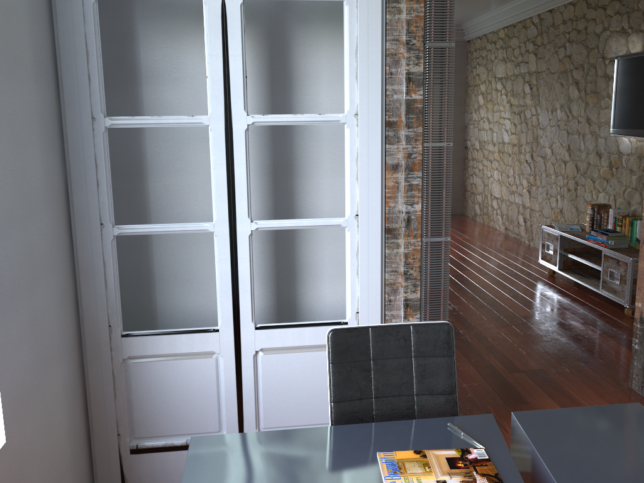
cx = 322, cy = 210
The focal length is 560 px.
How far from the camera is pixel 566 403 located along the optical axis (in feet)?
10.3

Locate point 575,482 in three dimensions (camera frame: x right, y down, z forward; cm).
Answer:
(66, 70, 144)

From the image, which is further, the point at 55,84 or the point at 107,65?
the point at 107,65

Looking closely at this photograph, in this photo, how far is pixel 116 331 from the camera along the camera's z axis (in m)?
2.30

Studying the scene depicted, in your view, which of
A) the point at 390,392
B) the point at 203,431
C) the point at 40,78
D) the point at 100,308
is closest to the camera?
the point at 390,392

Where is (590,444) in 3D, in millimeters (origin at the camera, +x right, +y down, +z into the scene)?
(771, 674, 1600)

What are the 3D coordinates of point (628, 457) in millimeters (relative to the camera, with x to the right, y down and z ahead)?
(848, 683, 1540)

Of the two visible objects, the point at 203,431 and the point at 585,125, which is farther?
the point at 585,125

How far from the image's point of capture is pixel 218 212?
7.44 feet

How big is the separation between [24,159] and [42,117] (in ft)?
0.75

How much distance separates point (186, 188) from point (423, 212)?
42.9 inches

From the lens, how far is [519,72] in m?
7.14

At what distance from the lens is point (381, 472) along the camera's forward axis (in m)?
1.49

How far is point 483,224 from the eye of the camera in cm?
832

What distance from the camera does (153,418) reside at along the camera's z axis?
7.83 feet

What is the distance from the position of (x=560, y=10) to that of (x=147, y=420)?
19.5ft

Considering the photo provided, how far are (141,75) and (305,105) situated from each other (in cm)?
75

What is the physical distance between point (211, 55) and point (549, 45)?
5.34 meters

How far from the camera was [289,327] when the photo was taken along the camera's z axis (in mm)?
2380

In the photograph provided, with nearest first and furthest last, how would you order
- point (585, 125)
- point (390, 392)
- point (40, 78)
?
point (390, 392) → point (40, 78) → point (585, 125)

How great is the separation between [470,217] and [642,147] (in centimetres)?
411

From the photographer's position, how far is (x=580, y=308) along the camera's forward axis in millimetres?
4659

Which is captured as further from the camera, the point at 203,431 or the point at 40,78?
the point at 203,431
